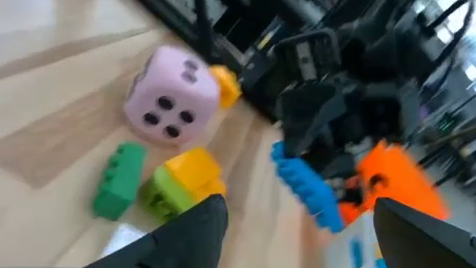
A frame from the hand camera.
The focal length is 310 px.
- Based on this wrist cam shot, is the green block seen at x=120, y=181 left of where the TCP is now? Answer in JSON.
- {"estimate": true}
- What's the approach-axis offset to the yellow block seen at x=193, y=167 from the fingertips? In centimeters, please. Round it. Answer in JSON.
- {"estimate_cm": 19}
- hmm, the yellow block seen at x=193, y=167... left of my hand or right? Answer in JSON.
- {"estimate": "left"}
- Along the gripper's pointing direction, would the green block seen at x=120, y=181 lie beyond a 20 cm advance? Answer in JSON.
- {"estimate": false}
